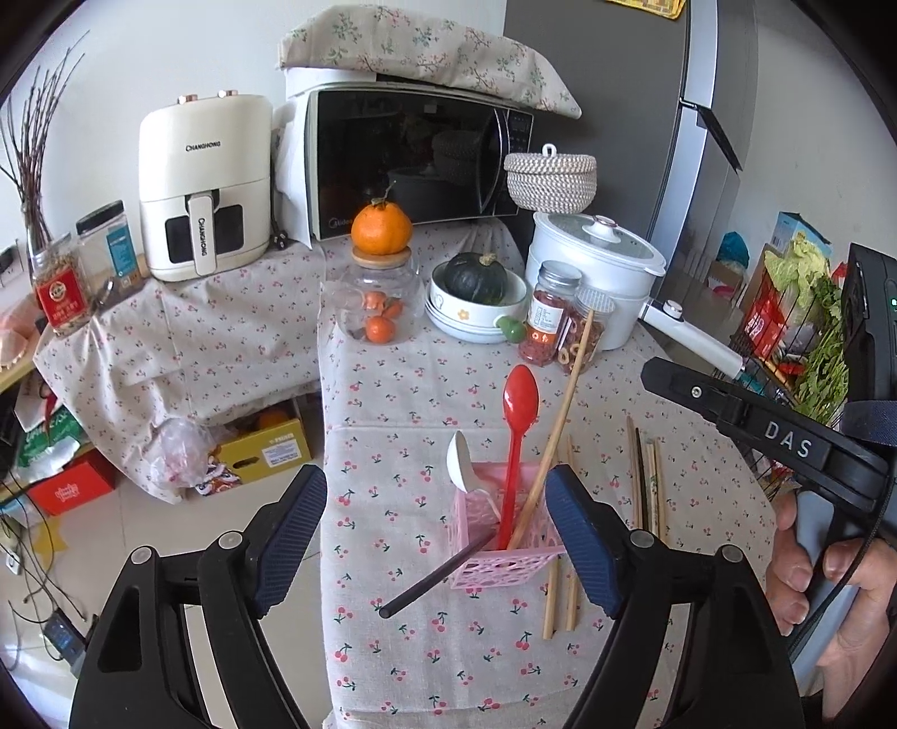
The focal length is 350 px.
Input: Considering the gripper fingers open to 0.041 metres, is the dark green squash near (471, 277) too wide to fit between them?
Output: Yep
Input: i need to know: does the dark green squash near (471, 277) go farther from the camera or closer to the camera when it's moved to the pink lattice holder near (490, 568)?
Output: closer
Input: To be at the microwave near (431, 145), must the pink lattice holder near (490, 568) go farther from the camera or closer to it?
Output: farther
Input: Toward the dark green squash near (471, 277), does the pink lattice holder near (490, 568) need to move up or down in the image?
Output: up
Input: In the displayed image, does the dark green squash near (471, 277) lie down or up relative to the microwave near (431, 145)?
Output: down
